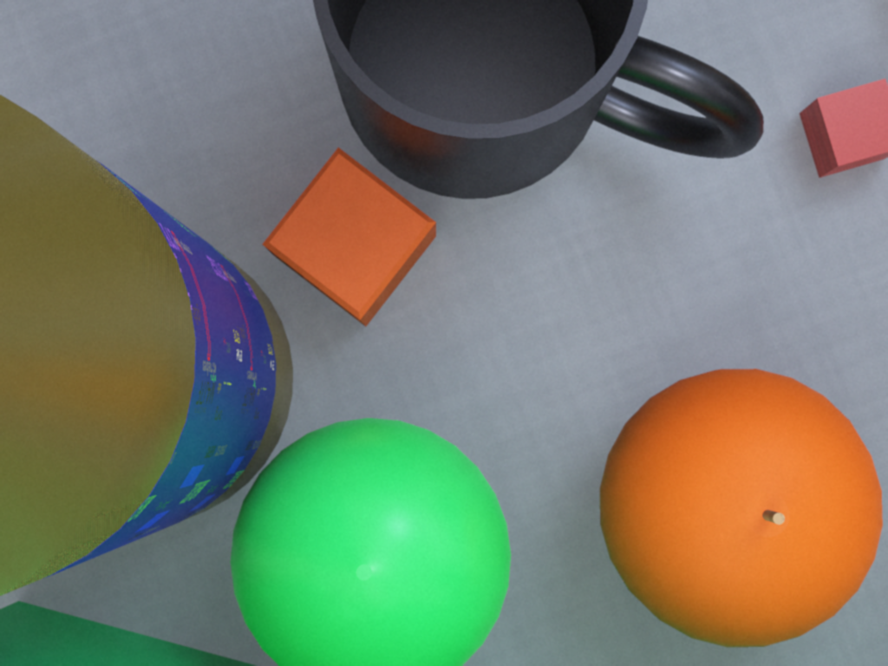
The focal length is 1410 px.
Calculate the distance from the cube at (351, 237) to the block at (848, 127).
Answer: ~0.130 m
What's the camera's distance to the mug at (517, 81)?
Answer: ~0.375 m
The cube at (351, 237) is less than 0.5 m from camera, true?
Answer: yes
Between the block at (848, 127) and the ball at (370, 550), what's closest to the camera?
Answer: the ball
